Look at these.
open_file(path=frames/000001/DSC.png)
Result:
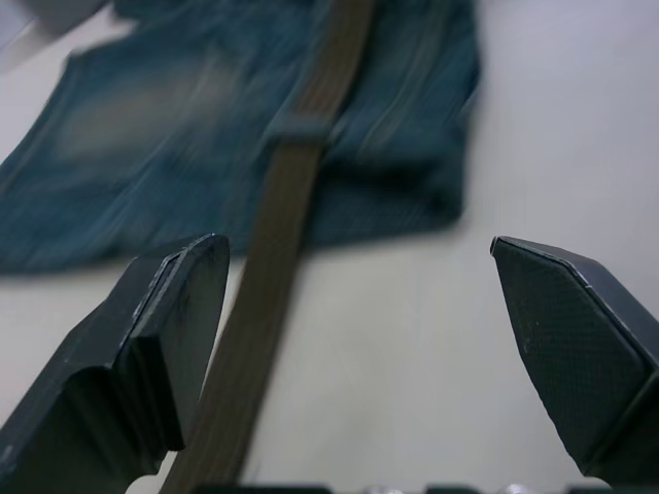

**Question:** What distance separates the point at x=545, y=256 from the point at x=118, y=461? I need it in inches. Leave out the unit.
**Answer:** 3.2

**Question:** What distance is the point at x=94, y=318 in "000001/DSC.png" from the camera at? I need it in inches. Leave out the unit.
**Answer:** 2.4

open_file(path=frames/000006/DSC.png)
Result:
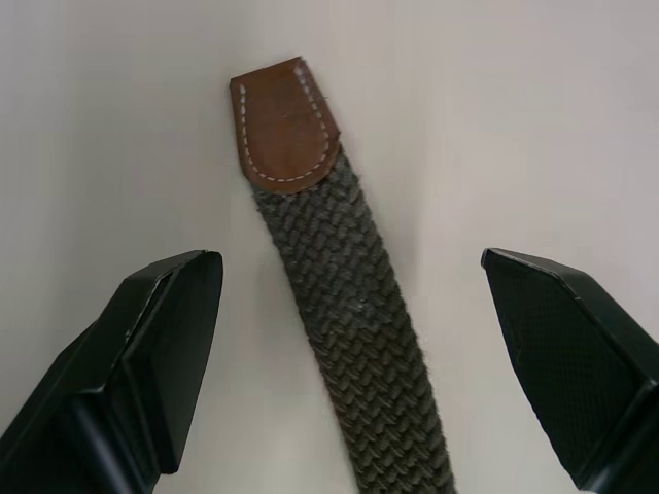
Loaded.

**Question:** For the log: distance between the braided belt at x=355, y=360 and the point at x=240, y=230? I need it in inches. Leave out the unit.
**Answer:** 2.0

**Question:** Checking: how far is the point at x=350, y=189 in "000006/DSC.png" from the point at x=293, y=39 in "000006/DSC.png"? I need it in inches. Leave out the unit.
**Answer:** 2.1

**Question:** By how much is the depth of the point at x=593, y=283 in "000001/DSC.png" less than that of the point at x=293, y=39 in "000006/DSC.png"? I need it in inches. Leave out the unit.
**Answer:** 2.5

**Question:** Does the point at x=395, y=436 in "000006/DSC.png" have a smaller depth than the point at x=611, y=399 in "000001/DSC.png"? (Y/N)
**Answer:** N.

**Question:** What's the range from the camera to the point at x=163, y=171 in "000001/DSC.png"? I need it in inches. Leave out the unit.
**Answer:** 11.1

